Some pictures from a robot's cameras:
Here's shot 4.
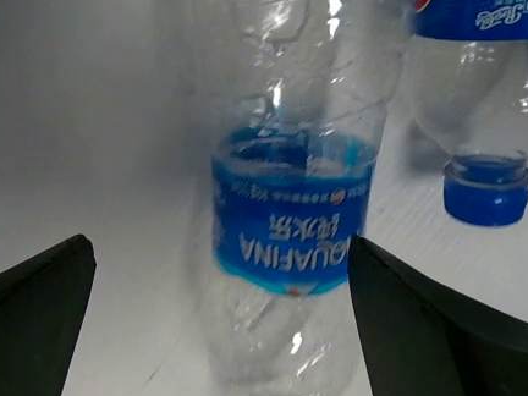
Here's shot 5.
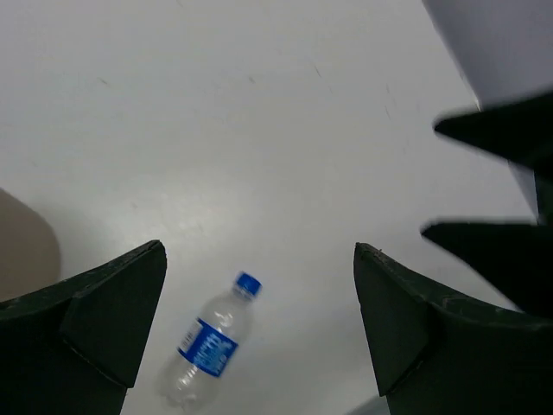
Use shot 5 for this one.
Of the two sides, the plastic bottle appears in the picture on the left.
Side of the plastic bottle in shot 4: right.
